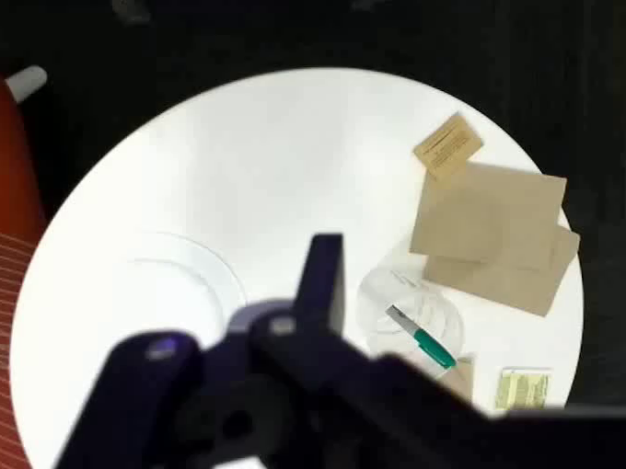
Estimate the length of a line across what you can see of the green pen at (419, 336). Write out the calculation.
Real size ≈ 9.1 cm
Endpoints: (387, 308), (452, 365)
Size in the image = √((452 - 387)² + (365 - 308)²) = 86 px
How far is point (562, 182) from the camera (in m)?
0.758
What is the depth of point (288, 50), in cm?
134.8
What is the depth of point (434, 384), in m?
0.093
